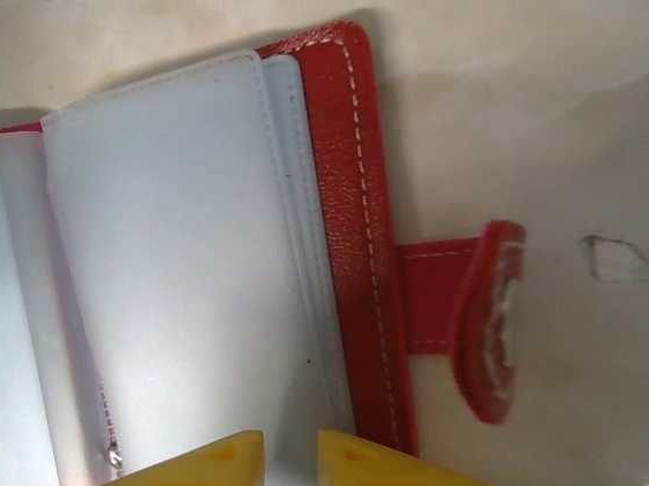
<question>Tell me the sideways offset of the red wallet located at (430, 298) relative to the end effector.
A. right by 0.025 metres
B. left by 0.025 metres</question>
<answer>A</answer>
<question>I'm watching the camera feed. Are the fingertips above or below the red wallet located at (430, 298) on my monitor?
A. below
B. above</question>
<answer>A</answer>
